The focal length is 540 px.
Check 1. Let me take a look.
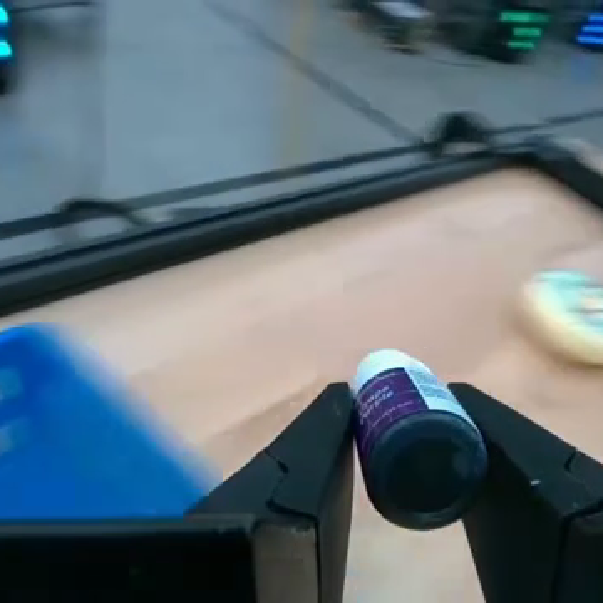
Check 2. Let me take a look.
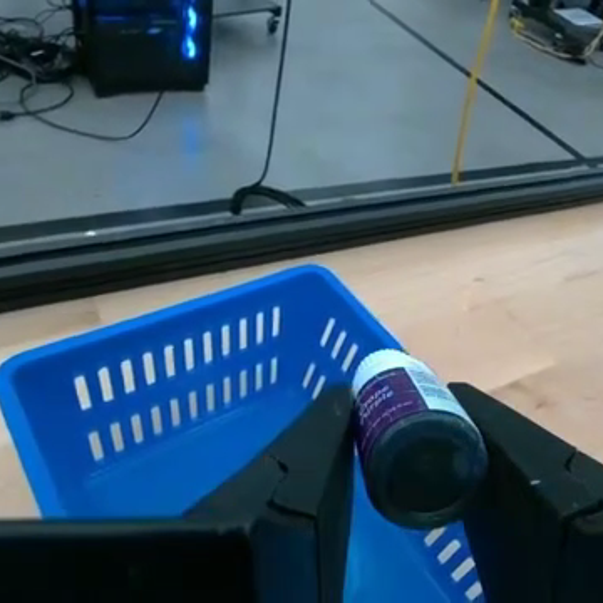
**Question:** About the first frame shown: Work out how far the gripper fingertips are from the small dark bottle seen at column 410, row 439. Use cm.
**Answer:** 3.2

